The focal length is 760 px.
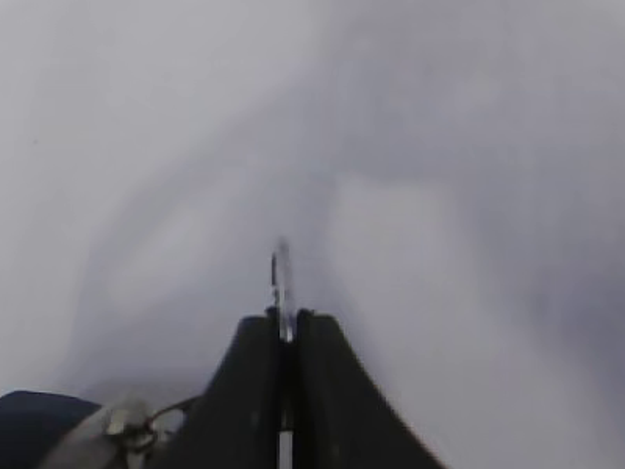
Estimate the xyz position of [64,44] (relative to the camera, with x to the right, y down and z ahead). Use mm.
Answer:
(-92, -70, 280)

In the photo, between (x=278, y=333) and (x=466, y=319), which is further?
(x=466, y=319)

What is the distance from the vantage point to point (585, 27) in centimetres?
23.6

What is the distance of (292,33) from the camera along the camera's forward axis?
259 millimetres

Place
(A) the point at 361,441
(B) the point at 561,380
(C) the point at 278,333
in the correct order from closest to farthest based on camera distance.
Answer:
1. (A) the point at 361,441
2. (C) the point at 278,333
3. (B) the point at 561,380

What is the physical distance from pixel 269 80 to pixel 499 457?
137 mm

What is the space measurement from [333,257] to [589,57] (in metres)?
0.10

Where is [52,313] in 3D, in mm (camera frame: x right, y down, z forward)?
(-88, 27, 258)

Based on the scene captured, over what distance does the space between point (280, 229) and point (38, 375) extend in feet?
0.31

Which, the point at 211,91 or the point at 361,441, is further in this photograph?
the point at 211,91

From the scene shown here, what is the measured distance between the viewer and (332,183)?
0.801ft

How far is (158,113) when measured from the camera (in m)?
0.27

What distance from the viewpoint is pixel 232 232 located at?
24.9cm

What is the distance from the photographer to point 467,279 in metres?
0.23

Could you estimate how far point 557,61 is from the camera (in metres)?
0.24

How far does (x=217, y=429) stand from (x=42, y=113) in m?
0.22

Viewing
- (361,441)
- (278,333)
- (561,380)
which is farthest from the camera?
(561,380)

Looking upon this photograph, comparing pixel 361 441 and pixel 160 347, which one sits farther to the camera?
pixel 160 347

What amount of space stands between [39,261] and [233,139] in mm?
79

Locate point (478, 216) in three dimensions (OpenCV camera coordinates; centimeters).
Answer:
(5.0, -0.5, 23.1)

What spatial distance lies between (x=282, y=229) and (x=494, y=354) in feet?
0.25

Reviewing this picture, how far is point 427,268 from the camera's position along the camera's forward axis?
23.2 cm

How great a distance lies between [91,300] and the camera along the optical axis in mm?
255
